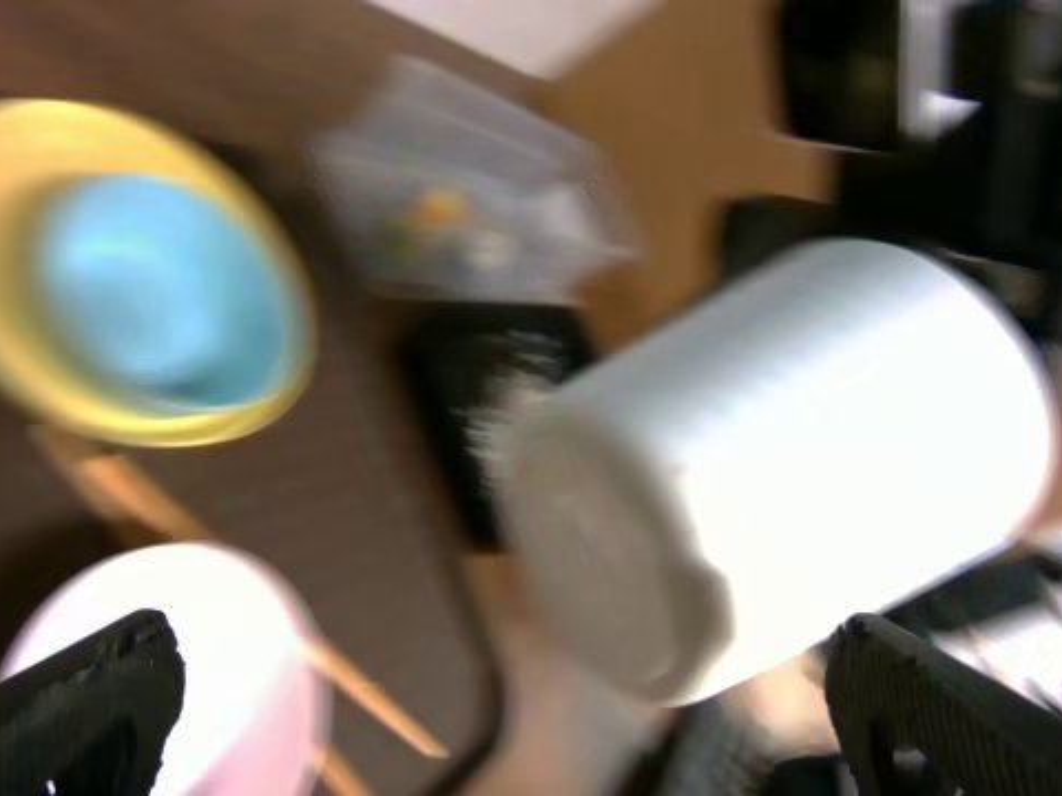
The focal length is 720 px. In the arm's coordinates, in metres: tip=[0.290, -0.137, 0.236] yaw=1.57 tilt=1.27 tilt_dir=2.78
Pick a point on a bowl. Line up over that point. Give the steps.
Bowl: at (160, 286)
Going straight down, the gripper lands: left of the image
Error right in the image ~ 0.010 m
Error up in the image ~ 0.234 m
Image right, in the arm's axes = (cos(yaw), sin(yaw)) = (cos(1.57), sin(1.57)) = (0.001, 1.000)
Image up, in the arm's axes = (-sin(yaw), cos(yaw)) = (-1.000, 0.001)
Move = error right * image right + error up * image up = 0.010 * (0.001, 1.000) + 0.234 * (-1.000, 0.001) = (-0.234, 0.010) m
Target = tip + move = (0.290, -0.137) + (-0.234, 0.010) = (0.056, -0.127) m
Distance to move = sqrt((-0.234)**2 + 0.010**2) = 0.234 m
Lined up before the move (within 0.02 m)? 0.234 >= 0.02, so no
